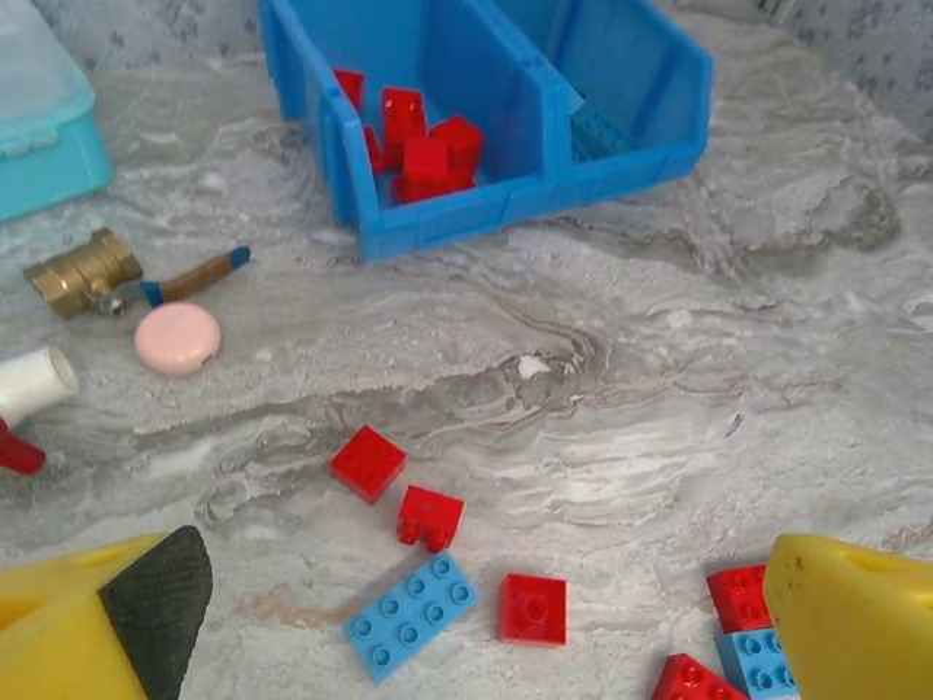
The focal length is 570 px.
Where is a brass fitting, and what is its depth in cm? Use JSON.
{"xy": [85, 273], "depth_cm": 35.2}
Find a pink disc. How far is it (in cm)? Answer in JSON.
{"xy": [180, 336], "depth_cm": 35.1}
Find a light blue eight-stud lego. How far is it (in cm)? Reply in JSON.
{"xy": [429, 601], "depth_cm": 29.2}
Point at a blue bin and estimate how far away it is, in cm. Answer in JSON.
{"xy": [588, 94], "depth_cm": 57.1}
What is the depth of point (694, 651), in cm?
31.5
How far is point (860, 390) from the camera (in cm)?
43.3
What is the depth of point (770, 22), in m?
0.753
